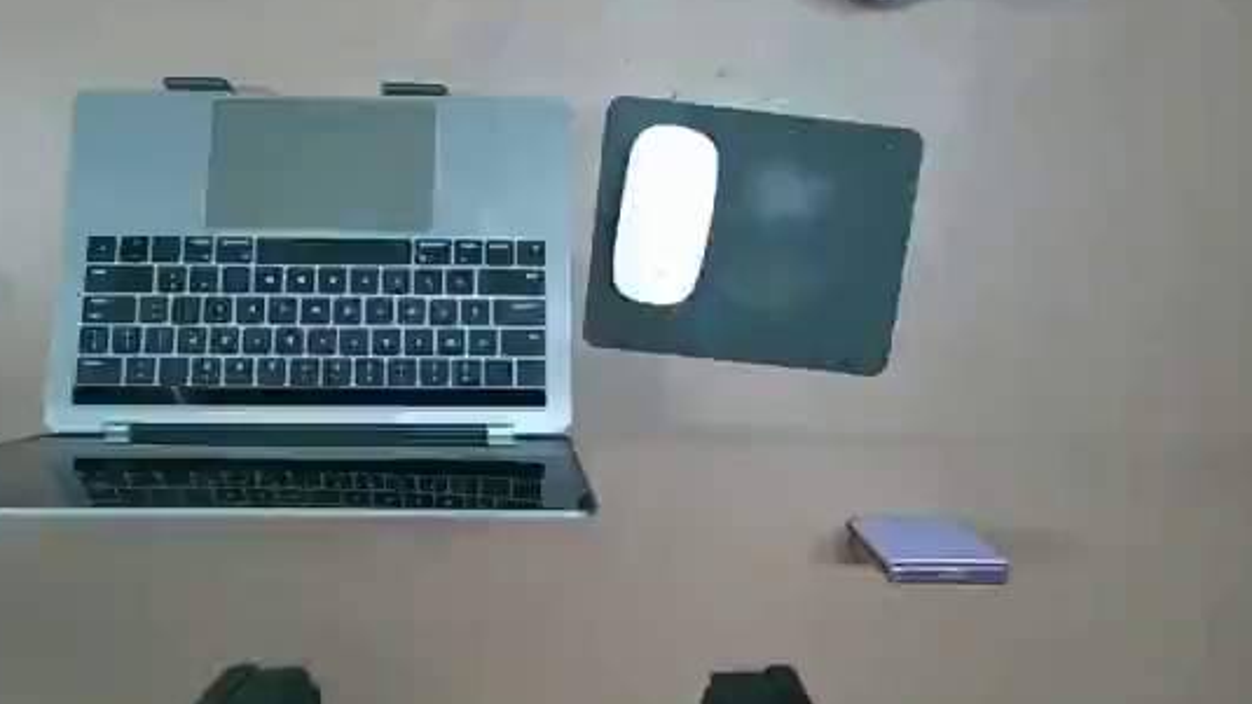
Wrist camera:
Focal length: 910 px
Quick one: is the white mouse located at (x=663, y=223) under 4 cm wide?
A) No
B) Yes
A) No
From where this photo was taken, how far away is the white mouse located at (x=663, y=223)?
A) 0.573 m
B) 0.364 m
A) 0.573 m
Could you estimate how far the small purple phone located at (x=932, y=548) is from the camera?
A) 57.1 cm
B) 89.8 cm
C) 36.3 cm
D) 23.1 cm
A) 57.1 cm
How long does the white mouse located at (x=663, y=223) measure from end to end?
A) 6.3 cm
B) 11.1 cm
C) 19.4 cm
B) 11.1 cm
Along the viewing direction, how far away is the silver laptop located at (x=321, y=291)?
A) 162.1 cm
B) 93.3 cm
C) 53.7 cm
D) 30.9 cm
C) 53.7 cm
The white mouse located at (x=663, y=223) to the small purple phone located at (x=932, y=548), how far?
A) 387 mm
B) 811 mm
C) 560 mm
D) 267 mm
D) 267 mm
